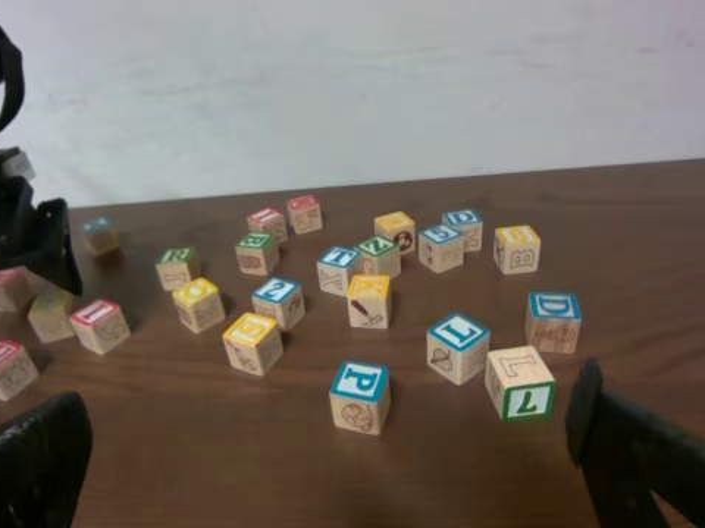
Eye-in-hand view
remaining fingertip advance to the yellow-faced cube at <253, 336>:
21.2 cm
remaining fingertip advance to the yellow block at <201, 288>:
27.8 cm
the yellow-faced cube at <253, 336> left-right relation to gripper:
left
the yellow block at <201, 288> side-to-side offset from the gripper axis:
10.4 cm to the left
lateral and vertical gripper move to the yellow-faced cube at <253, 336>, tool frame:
5.2 cm to the left and 11.6 cm down
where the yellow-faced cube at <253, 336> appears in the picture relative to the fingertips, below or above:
above
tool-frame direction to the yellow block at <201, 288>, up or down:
down
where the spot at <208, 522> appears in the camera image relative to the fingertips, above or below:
below
